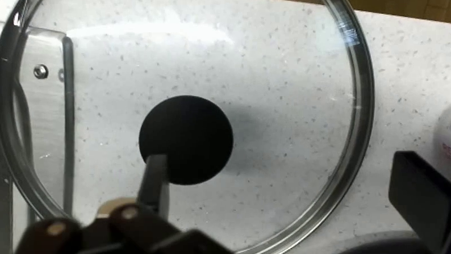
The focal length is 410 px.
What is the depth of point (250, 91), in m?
0.31
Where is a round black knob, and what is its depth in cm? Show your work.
Position in the image: (187, 132)
Endpoints: (152, 109), (223, 167)
Apparent size = sqrt((223 - 152)^2 + (167 - 109)^2) = 92 px
Real size ≈ 5.6 cm
Depth = focal length * real size / apparent size = 410 * 5.6 / 92 = 25.0 cm
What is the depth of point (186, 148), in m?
0.25
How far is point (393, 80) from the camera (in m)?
0.31
